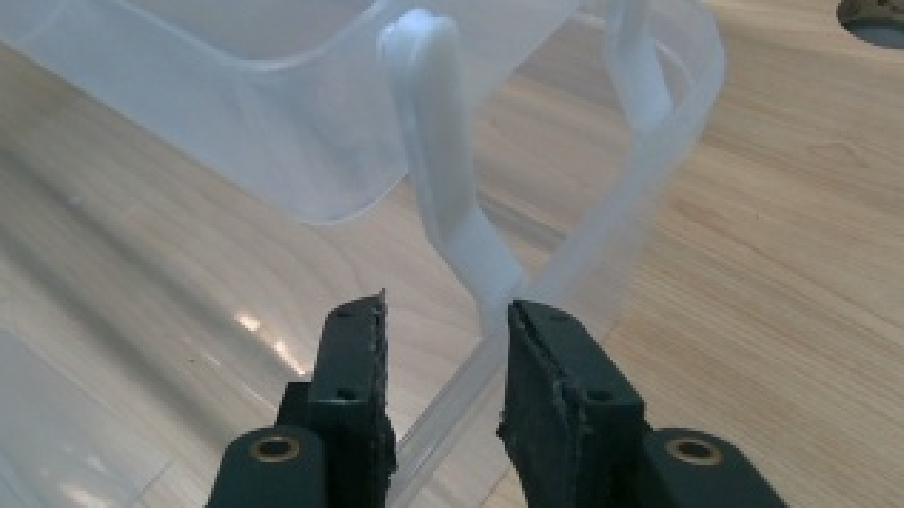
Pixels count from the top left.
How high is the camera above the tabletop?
Around 20 cm
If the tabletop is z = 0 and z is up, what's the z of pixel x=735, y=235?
Around 0 cm
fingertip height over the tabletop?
Around 10 cm
